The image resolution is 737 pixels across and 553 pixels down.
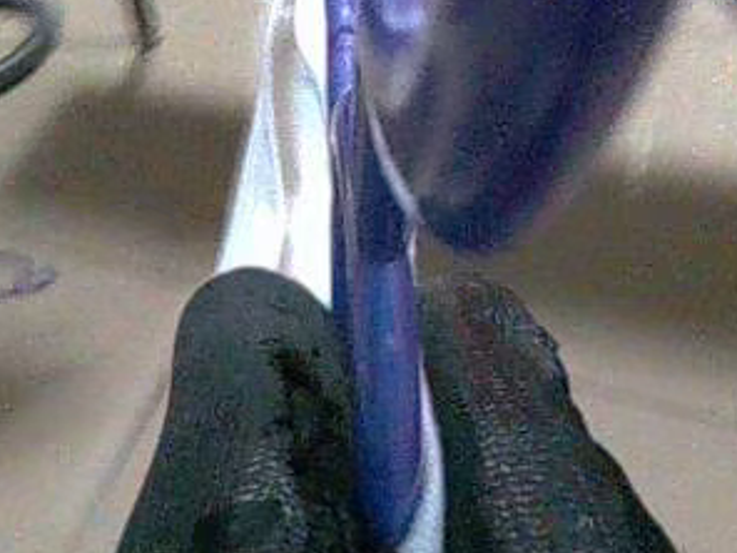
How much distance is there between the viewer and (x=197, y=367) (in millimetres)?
72

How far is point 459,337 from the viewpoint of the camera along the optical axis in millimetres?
75

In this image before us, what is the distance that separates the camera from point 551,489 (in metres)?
0.063

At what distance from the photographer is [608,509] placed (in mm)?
63

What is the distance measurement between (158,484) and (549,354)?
0.099 feet

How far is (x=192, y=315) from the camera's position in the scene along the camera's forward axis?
0.079 m

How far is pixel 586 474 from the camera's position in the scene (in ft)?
0.214

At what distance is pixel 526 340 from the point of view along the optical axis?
7.6 centimetres

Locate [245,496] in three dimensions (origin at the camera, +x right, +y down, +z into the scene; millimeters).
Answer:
(-8, 13, 61)

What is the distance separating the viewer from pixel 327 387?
7.0 centimetres

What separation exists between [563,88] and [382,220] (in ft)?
0.063

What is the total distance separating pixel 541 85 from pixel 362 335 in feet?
0.074

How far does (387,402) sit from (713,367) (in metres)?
0.983

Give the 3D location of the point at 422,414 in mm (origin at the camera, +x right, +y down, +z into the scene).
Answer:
(4, 9, 69)
